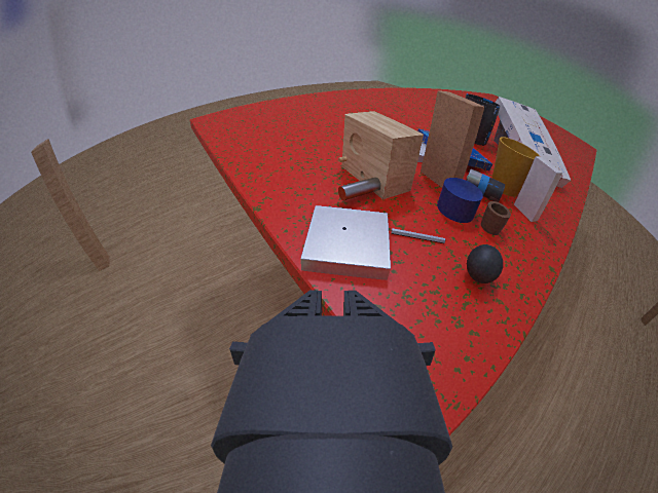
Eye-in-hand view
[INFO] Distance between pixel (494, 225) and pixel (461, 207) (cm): 5 cm
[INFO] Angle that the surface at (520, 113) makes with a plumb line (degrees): 66°
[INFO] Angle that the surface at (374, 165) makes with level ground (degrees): 90°
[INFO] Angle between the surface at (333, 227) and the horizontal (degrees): 0°
